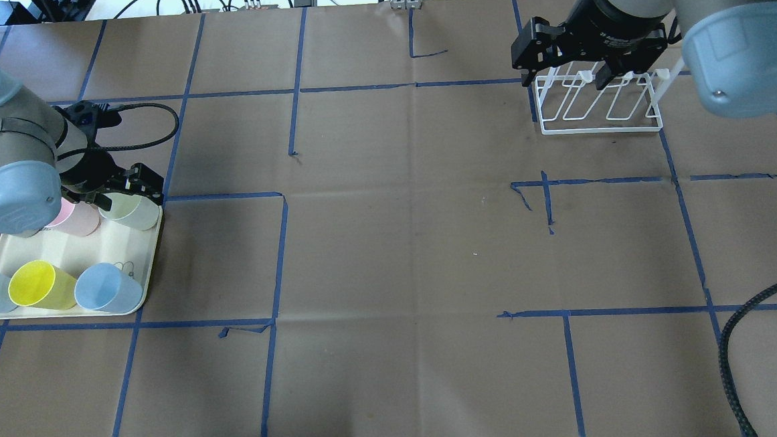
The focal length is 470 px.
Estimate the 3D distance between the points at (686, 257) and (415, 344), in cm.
48.7
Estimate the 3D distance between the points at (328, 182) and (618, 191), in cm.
54.2
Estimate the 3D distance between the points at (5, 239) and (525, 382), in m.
0.976
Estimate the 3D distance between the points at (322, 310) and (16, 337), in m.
0.530
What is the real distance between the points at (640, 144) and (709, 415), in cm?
47.2
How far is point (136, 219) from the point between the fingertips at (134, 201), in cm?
4.6
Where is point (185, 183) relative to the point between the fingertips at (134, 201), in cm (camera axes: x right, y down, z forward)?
3.3, -3.4, 11.4
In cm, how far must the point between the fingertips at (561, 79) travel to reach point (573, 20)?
13.0
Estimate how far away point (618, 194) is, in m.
0.860
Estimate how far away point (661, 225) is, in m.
0.831
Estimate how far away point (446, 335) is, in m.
0.770
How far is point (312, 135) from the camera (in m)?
0.945
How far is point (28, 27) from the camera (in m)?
1.118
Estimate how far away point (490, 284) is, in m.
0.800
